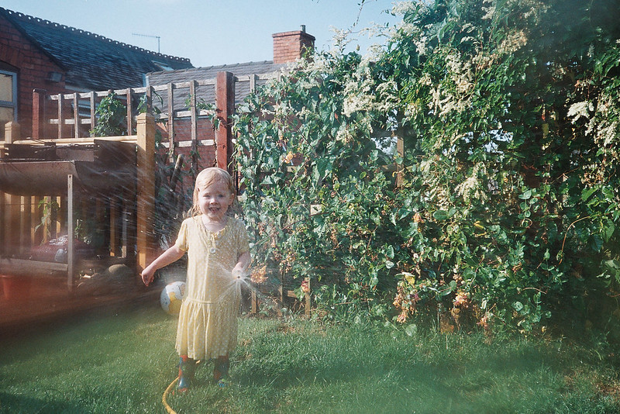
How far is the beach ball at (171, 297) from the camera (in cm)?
484.4
